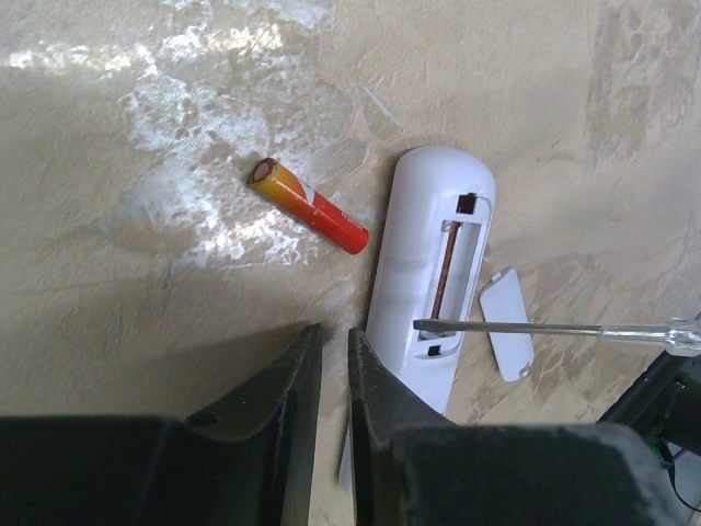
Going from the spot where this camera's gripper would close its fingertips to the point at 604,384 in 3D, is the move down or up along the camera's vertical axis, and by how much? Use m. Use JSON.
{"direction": "down", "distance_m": 0.067}

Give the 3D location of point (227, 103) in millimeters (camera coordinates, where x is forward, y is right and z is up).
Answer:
(115, -35, 44)

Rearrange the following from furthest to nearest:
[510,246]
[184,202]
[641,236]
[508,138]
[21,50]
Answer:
1. [641,236]
2. [510,246]
3. [508,138]
4. [184,202]
5. [21,50]

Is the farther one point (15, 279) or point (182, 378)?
point (182, 378)

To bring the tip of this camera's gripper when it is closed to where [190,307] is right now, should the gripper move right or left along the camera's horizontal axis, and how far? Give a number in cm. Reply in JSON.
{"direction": "left", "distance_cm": 4.0}

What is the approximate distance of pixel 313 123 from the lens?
0.131 meters

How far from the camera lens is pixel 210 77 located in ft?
0.364

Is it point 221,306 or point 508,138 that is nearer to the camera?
point 221,306

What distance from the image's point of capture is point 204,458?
0.041 metres

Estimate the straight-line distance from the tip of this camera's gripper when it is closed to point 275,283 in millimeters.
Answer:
28

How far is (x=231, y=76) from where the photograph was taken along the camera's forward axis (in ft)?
0.373

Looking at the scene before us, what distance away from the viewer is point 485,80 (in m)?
0.170

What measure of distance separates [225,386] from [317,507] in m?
0.077

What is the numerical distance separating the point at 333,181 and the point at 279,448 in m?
0.093

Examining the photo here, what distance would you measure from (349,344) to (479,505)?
99mm

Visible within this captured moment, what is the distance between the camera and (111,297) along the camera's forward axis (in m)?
0.110

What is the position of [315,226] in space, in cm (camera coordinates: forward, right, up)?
(13.3, -1.3, 1.2)

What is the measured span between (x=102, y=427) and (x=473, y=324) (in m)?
0.144

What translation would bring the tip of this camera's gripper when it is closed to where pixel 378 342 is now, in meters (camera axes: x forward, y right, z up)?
(0.008, 0.016, -0.003)

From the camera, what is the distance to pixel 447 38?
0.153 m

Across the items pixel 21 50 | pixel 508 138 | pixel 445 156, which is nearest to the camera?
pixel 21 50

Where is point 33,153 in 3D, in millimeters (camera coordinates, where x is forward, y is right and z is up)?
(94, -72, 25)

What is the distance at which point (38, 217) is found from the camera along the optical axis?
0.097 metres

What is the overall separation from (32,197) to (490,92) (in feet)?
0.523

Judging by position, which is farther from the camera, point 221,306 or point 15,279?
point 221,306

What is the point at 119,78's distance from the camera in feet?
0.326

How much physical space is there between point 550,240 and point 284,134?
16.4 cm
